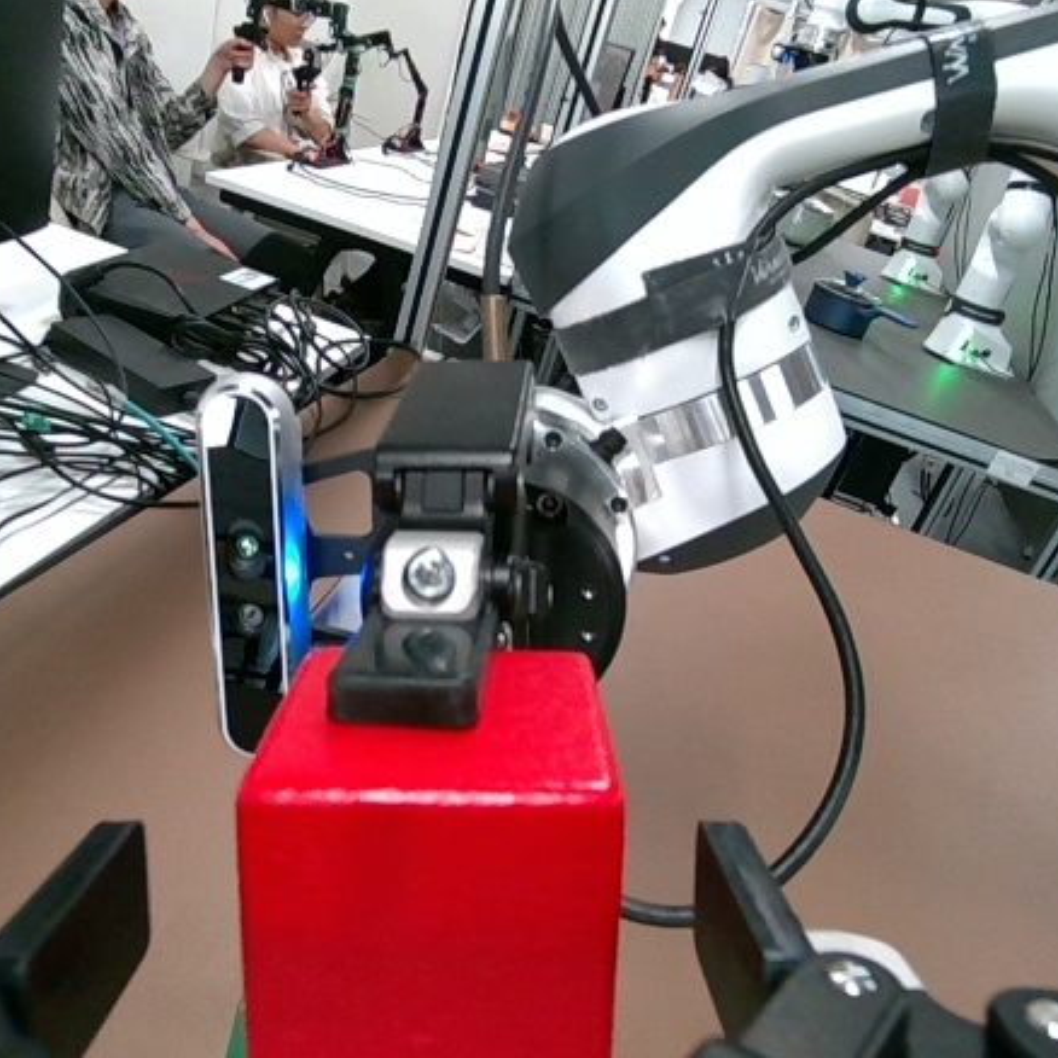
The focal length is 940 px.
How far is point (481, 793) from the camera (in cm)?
14.0
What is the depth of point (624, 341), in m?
0.353
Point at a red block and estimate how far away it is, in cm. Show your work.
Position in the image: (431, 875)
Opposite edges: (240, 853), (621, 853)
Span in the image = 621 - 240 = 381 px
Physical span ≈ 5.8 cm
Distance from the camera = focal length × physical span / span in the image = 940 × 5.8 / 381 = 14.3 cm
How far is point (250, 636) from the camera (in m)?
0.249
